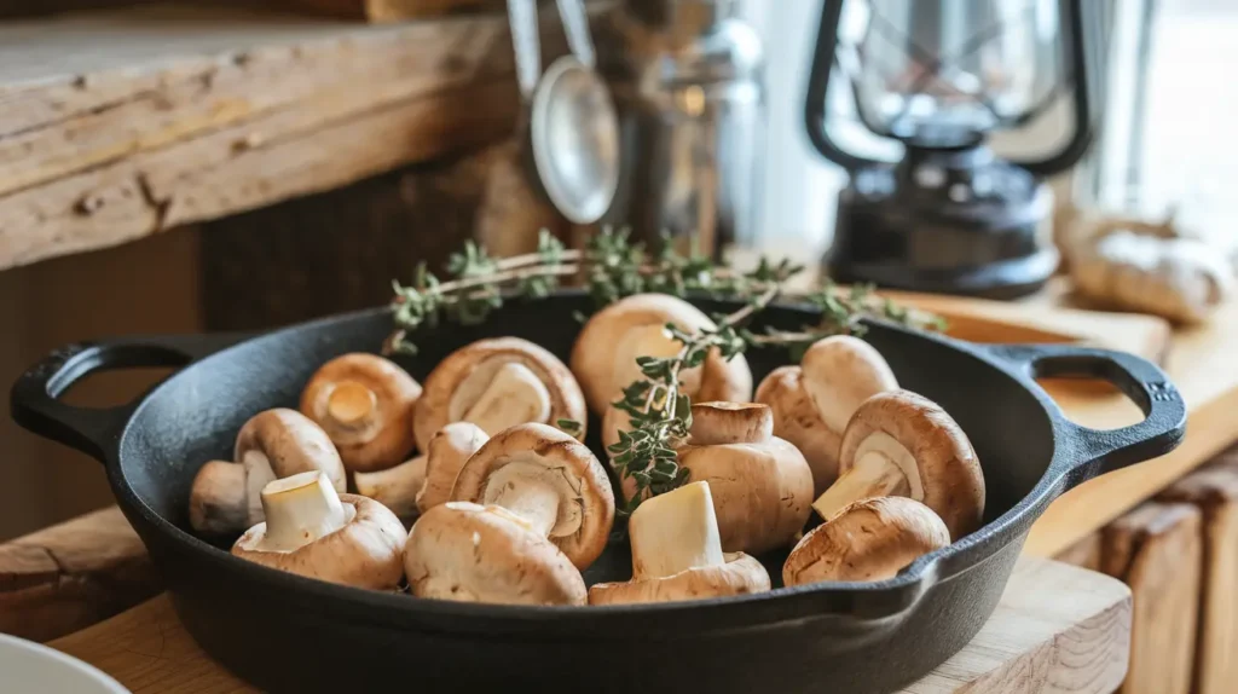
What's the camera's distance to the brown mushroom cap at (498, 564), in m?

~0.585 meters

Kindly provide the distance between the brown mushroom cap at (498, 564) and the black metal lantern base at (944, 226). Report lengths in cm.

~54.0 centimeters

